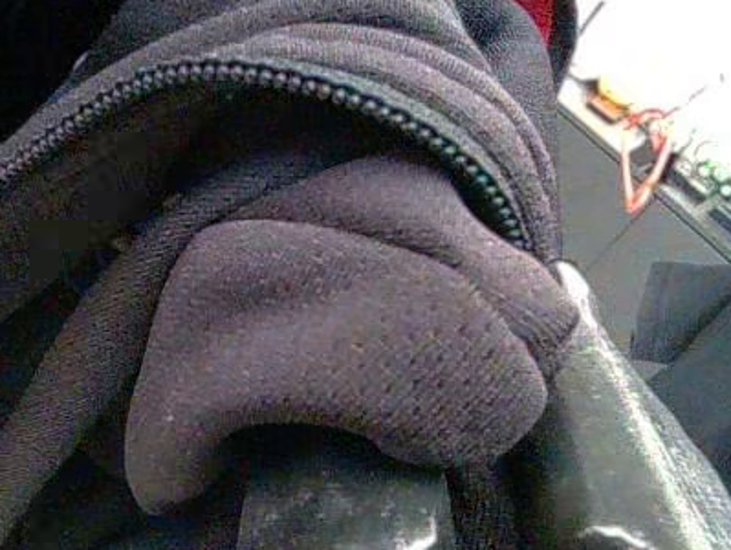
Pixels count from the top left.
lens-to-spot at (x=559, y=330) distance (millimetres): 62
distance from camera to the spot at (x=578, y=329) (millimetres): 65
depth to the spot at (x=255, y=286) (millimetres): 58
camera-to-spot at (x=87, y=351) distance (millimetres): 80
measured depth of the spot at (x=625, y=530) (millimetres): 55
